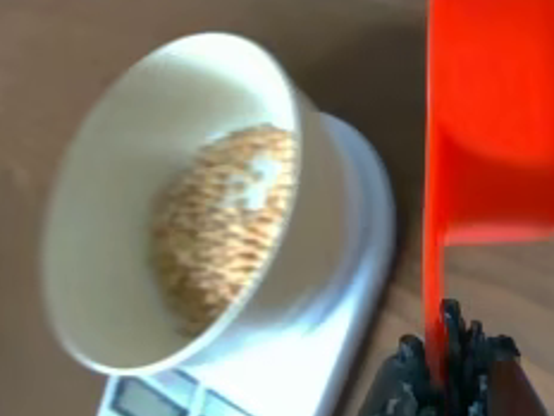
depth at the surface at (103, 25) (mm): 667
measured depth of the surface at (199, 1) (mm): 593
Distance (the surface at (103, 25), the surface at (199, 1)) (mm): 111
the surface at (282, 352) compared to the surface at (485, 202), nearer: surface at (485, 202)
d(the surface at (485, 202), the surface at (282, 352)) (mm): 322
